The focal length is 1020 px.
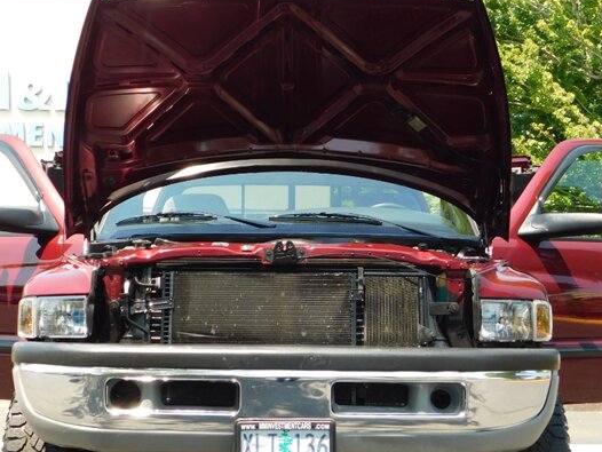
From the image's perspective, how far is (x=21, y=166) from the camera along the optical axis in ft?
17.4

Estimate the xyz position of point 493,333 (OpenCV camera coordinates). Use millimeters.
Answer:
(705, 393, 3737)

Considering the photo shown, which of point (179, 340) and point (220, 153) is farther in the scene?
point (220, 153)

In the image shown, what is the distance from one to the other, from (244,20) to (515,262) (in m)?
1.81

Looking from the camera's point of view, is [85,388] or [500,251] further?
[500,251]

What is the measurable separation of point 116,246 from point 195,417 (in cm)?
108

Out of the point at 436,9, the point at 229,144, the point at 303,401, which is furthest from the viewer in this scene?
the point at 229,144

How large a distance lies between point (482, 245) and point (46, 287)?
1.90 meters

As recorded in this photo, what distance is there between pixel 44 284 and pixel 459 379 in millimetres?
1563

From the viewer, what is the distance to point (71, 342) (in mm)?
3719

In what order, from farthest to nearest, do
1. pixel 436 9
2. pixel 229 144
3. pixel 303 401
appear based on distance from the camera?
pixel 229 144 > pixel 436 9 > pixel 303 401

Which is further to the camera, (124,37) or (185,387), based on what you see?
(124,37)

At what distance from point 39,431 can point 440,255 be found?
5.27 ft

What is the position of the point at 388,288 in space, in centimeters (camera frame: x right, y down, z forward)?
(33, 24, 384)

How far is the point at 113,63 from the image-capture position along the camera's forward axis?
4489 millimetres

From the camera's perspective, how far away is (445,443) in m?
3.44

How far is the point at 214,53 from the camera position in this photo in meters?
4.59

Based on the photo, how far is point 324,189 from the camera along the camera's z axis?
4.84 m

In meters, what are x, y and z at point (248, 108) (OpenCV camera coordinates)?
(-0.25, -0.56, 4.84)

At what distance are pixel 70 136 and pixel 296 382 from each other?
1696 mm

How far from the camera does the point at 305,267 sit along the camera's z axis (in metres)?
3.85

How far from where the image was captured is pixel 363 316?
151 inches

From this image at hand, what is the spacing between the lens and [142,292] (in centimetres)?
392
